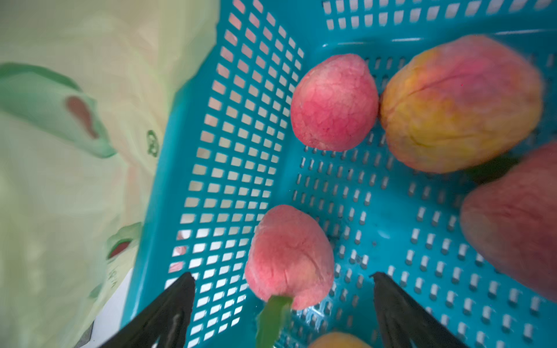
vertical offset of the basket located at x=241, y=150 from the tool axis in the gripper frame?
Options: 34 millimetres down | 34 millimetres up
34 millimetres up
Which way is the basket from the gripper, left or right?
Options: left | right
left
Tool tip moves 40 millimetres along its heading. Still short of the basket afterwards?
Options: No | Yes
Yes
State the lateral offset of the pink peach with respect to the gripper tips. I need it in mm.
5 millimetres to the right
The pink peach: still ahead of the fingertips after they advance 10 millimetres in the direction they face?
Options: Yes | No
Yes
